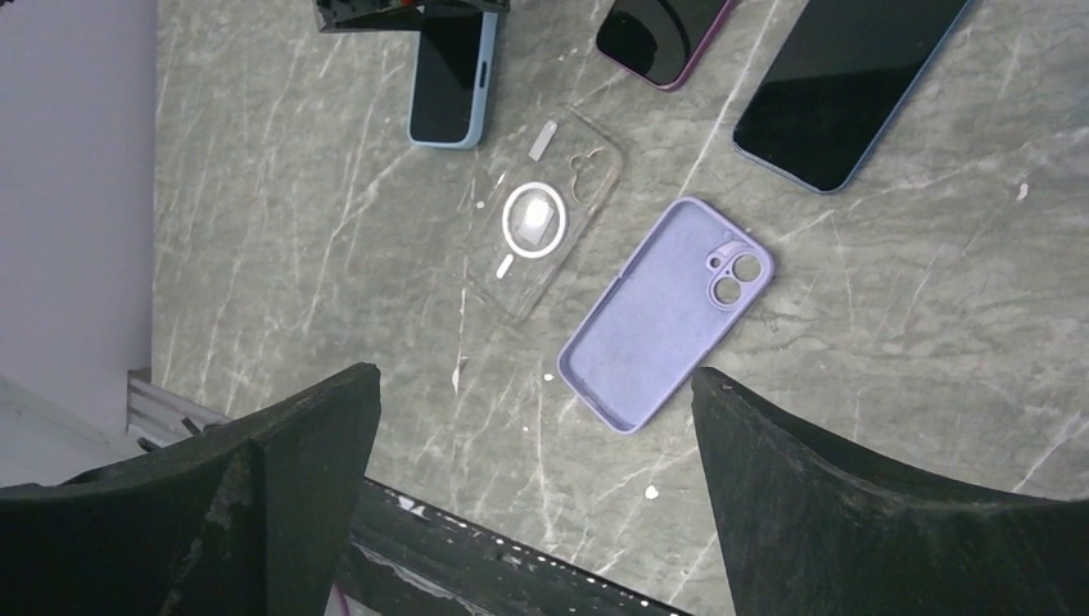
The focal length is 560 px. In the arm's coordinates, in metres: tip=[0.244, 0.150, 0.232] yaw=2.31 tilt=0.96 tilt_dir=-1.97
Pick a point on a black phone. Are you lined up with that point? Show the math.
Black phone: at (859, 48)
Going straight down, the gripper lands at: (737, 327)
Offset right in the image: about 0.065 m
Offset up in the image: about 0.152 m
Image right, in the arm's axes = (cos(yaw), sin(yaw)) = (cos(2.31), sin(2.31)) = (-0.674, 0.739)
Image up, in the arm's axes = (-sin(yaw), cos(yaw)) = (-0.739, -0.674)
Move = offset right * image right + offset up * image up = 0.065 * (-0.674, 0.739) + 0.152 * (-0.739, -0.674) = (-0.156, -0.054) m
Goal = tip + move = (0.244, 0.150) + (-0.156, -0.054) = (0.088, 0.096) m
Distance to move = sqrt((-0.156)^2 + (-0.054)^2) = 0.165 m
Lined up (within 0.02 m)? 0.165 >= 0.02, so no
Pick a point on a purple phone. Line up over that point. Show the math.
Purple phone: at (655, 32)
Going straight down, the gripper lands at: (737, 327)
Offset right in the image: about -0.048 m
Offset up in the image: about 0.186 m
Image right, in the arm's axes = (cos(yaw), sin(yaw)) = (cos(2.31), sin(2.31)) = (-0.674, 0.739)
Image up, in the arm's axes = (-sin(yaw), cos(yaw)) = (-0.739, -0.674)
Move = offset right * image right + offset up * image up = -0.048 * (-0.674, 0.739) + 0.186 * (-0.739, -0.674) = (-0.105, -0.161) m
Goal = tip + move = (0.244, 0.150) + (-0.105, -0.161) = (0.139, -0.011) m
Distance to move = sqrt((-0.105)^2 + (-0.161)^2) = 0.192 m
Lined up before moving (within 0.02 m)? 0.192 >= 0.02, so no
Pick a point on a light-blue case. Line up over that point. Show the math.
Light-blue case: at (474, 135)
Going straight down, the gripper lands at: (737, 327)
Offset right in the image: about -0.189 m
Offset up in the image: about 0.140 m
Image right, in the arm's axes = (cos(yaw), sin(yaw)) = (cos(2.31), sin(2.31)) = (-0.674, 0.739)
Image up, in the arm's axes = (-sin(yaw), cos(yaw)) = (-0.739, -0.674)
Move = offset right * image right + offset up * image up = -0.189 * (-0.674, 0.739) + 0.140 * (-0.739, -0.674) = (0.024, -0.234) m
Goal = tip + move = (0.244, 0.150) + (0.024, -0.234) = (0.268, -0.084) m
Distance to move = sqrt(0.024^2 + (-0.234)^2) = 0.235 m
Lined up before moving (within 0.02 m)? 0.235 >= 0.02, so no
